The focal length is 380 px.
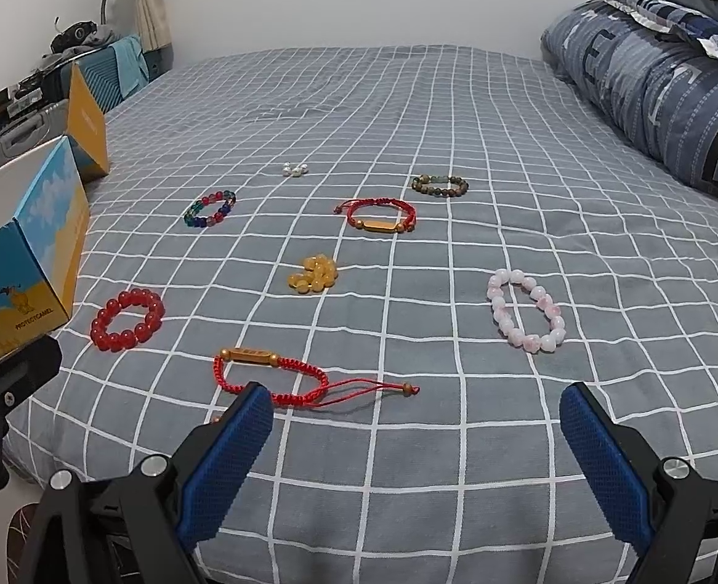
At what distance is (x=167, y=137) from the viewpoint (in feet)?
2.255

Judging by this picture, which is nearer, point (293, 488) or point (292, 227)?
point (293, 488)

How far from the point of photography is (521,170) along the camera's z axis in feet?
1.487

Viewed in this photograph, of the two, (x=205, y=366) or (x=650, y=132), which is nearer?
(x=205, y=366)

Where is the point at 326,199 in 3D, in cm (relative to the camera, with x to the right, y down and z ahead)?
(-3.6, -9.8, 39.8)

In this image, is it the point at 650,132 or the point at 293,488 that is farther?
the point at 650,132

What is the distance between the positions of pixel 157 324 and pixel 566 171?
0.517 m

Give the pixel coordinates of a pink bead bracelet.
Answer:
(526, 311)

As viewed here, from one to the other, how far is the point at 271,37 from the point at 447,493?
1.448m

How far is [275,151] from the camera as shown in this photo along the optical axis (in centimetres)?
54.3

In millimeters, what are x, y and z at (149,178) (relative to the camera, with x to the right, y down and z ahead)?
(-326, -166, 499)

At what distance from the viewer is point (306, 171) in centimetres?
46.6

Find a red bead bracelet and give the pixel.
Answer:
[127, 319]

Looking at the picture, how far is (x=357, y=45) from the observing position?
1.112 metres

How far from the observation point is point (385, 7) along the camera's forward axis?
1.004 meters

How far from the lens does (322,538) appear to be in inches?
6.34

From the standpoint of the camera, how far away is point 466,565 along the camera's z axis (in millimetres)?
145

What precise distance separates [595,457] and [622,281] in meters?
0.267

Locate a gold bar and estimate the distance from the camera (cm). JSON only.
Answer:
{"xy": [251, 356], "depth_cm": 23.6}

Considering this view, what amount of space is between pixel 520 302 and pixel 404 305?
0.091 m
